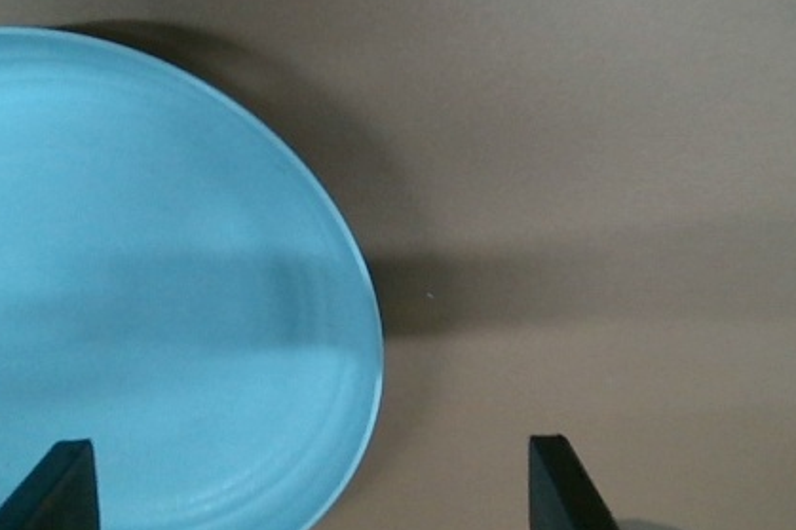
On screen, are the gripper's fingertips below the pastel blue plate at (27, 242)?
yes
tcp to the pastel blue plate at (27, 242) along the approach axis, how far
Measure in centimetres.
about 7.9 centimetres
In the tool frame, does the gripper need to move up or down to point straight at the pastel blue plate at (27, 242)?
up
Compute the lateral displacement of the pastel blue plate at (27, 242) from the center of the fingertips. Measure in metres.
0.098 metres left
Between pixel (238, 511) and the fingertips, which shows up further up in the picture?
the fingertips
